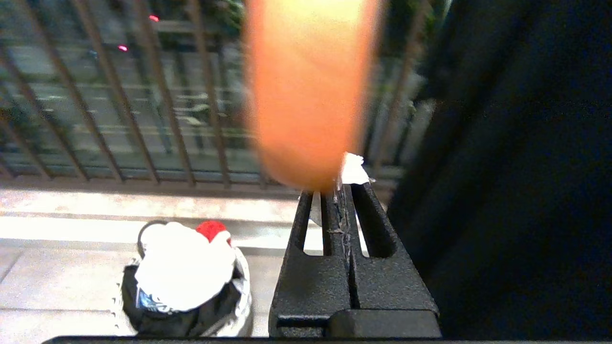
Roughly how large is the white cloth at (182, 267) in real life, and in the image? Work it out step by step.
True size ≈ 24.2 cm
Edges: (142, 260), (231, 276)
Size in pixels = √((231 - 142)² + (276 - 260)²) = 90 px
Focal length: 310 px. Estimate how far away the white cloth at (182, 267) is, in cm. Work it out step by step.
Depth = focal length × true size / size in pixels = 310 × 24.2 / 90 = 83.4 cm
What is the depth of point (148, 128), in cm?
97.0
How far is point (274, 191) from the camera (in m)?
1.13
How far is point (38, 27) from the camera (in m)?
0.73
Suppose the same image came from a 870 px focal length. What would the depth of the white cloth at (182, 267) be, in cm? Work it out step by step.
Depth = focal length × true size / size in pixels = 870 × 24.2 / 90 = 233.9 cm
